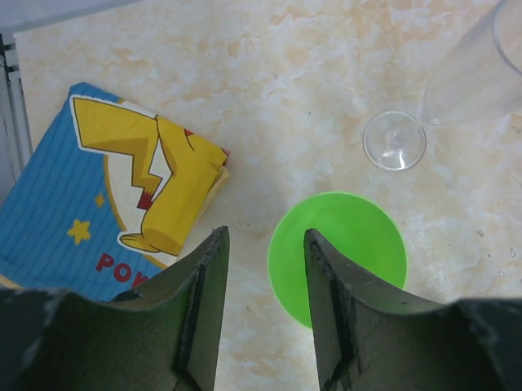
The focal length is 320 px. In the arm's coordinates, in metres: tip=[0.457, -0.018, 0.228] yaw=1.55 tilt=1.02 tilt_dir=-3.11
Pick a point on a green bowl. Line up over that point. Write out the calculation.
Green bowl: at (354, 224)
Spot straight below the gripper: (273, 238)
Gap right in the image ≈ 0.049 m
Gap up in the image ≈ 0.009 m
Image right, in the arm's axes = (cos(yaw), sin(yaw)) = (cos(1.55), sin(1.55)) = (0.021, 1.000)
Image up, in the arm's axes = (-sin(yaw), cos(yaw)) = (-1.000, 0.021)
Move = gap right · image right + gap up · image up = 0.049 · (0.021, 1.000) + 0.009 · (-1.000, 0.021) = (-0.008, 0.049) m
Target = tip + move = (0.457, -0.018) + (-0.008, 0.049) = (0.449, 0.031) m
Length of the move = √((-0.008)² + 0.049²) = 0.050 m
Already lined up (within 0.02 m)? 0.050 ≥ 0.02, so no
